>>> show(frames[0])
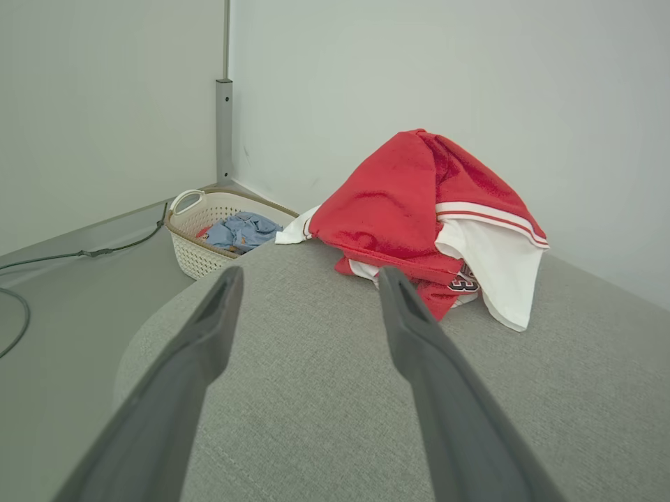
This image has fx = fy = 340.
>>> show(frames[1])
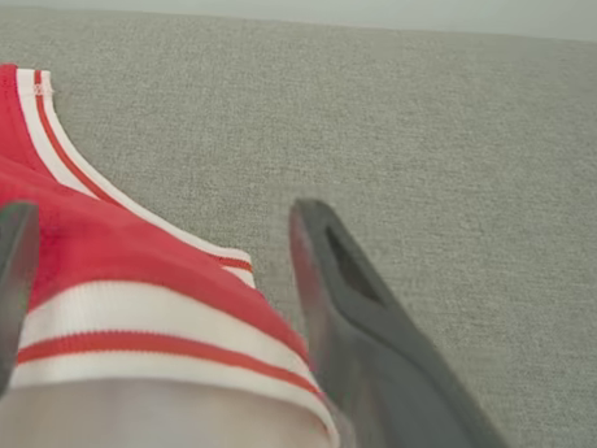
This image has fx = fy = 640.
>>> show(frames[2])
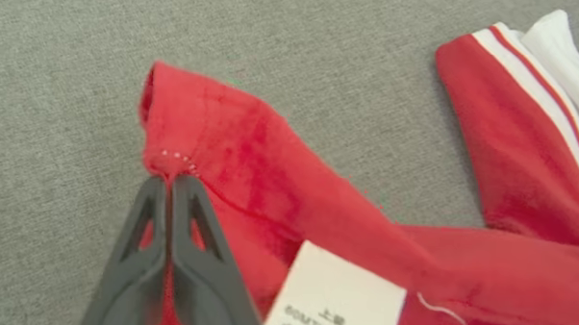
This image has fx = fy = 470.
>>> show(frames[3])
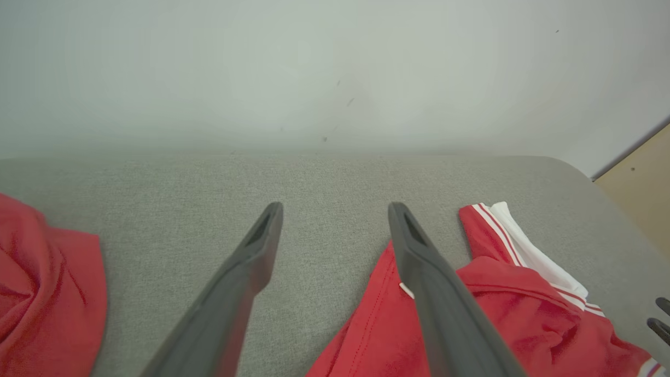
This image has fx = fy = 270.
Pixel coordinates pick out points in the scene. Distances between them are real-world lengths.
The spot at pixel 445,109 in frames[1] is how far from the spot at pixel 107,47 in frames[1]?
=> about 18.3 centimeters
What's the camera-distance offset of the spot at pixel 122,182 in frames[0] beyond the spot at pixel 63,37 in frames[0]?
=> about 21.0 centimeters
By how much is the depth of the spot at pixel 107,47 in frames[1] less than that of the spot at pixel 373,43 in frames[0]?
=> 32.1 centimeters
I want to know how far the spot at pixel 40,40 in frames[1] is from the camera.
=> about 33.4 centimeters
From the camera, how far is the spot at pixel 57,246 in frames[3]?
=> about 17.8 centimeters
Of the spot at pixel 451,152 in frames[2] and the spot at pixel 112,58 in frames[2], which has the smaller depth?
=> the spot at pixel 112,58 in frames[2]
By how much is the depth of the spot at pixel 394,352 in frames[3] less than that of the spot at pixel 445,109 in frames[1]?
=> 12.3 centimeters
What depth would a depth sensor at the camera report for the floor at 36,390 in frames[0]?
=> about 47.1 centimeters
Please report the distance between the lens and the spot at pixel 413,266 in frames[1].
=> about 24.9 centimeters
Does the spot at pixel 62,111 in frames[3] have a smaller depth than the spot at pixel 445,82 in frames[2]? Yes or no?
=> no
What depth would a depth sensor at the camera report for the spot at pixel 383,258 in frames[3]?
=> about 25.5 centimeters
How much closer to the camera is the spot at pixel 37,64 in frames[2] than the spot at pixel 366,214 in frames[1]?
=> 9.3 centimeters
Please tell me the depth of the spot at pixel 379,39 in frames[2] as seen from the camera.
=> about 23.4 centimeters
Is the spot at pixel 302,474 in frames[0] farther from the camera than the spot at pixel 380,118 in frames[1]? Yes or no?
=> no
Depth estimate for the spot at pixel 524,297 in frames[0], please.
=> about 33.5 centimeters
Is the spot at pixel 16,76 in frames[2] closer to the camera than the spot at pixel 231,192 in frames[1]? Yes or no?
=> yes
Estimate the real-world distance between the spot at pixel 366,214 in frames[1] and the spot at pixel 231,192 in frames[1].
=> about 5.4 centimeters
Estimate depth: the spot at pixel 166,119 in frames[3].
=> about 40.4 centimeters
